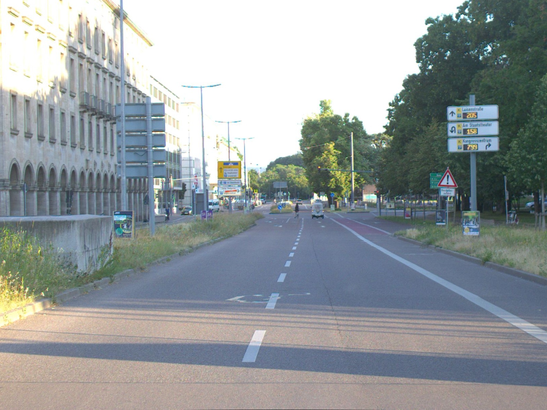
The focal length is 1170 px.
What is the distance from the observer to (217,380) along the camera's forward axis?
10306mm

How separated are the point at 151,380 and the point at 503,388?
9.99 feet

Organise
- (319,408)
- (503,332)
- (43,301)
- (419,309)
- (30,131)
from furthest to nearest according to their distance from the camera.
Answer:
1. (30,131)
2. (419,309)
3. (43,301)
4. (503,332)
5. (319,408)

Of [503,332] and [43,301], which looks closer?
[503,332]

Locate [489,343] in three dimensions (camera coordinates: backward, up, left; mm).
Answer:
(-13417, -1581, -2468)

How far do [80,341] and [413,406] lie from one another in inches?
217

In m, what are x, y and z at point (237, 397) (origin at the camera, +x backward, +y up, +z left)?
(-9.38, -1.53, 0.29)

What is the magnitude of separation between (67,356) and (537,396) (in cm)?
498

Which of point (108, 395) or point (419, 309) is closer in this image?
point (108, 395)

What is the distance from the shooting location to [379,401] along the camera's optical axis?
9133 millimetres

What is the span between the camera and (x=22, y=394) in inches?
373

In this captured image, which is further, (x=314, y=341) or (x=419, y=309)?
(x=419, y=309)

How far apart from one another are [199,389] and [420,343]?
4.20 meters

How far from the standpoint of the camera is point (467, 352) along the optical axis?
12.6 metres

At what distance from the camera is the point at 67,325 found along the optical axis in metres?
15.0

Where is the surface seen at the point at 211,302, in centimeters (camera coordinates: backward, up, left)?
(-1886, -157, 100)

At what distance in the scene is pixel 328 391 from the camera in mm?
9599

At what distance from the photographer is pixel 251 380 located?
10.3 m

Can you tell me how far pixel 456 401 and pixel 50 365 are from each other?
4.15 meters

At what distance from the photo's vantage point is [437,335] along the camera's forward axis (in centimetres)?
1420

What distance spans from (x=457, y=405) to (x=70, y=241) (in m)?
12.2

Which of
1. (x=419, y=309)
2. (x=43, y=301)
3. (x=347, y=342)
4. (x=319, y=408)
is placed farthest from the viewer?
(x=419, y=309)

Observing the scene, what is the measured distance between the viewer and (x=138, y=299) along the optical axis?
63.8ft
